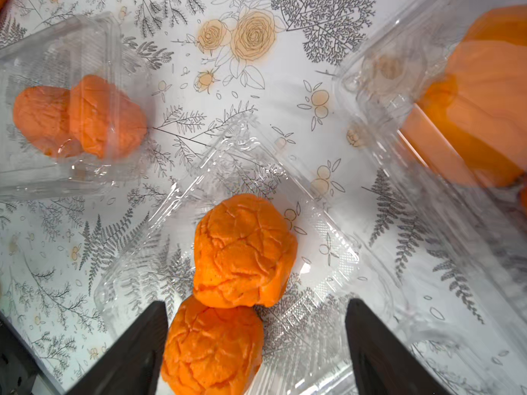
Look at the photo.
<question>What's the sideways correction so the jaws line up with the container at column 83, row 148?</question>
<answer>left: 14.4cm</answer>
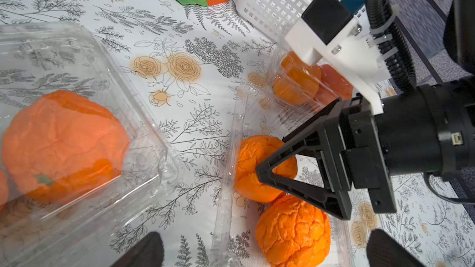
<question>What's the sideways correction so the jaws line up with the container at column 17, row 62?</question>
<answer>left: 20.0cm</answer>
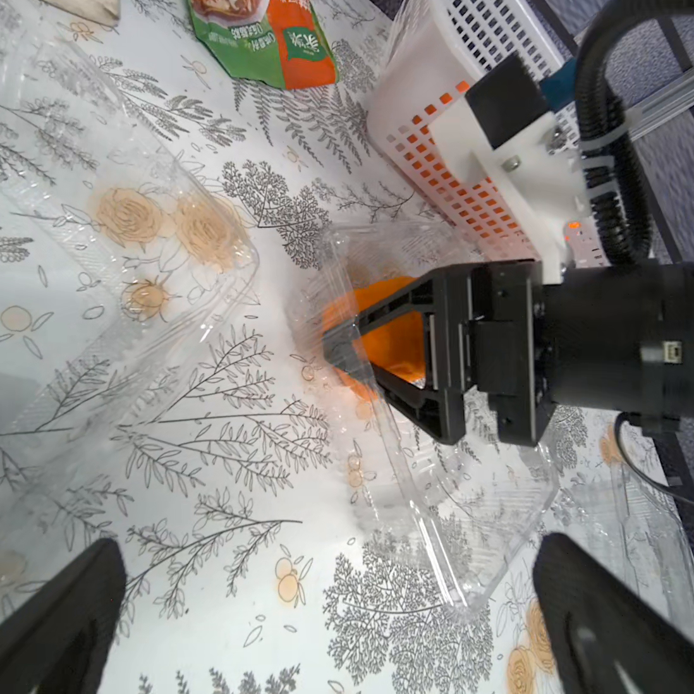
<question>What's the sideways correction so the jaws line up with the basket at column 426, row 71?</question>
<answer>right: 6.8cm</answer>
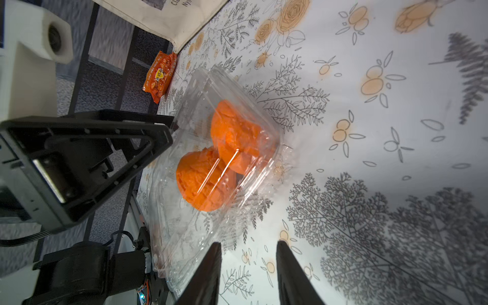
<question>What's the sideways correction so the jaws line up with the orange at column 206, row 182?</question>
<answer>left: 4.1cm</answer>
